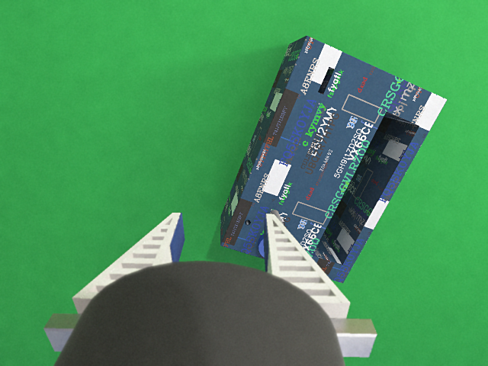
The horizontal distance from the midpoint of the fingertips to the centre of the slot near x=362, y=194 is 10.9 cm.
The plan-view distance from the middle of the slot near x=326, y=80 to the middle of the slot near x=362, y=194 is 9.1 cm.
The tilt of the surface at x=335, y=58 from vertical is 90°.
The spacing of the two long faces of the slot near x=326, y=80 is 0.4 cm.
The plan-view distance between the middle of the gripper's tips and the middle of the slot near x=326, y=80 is 9.4 cm.
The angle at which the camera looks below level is 71°.
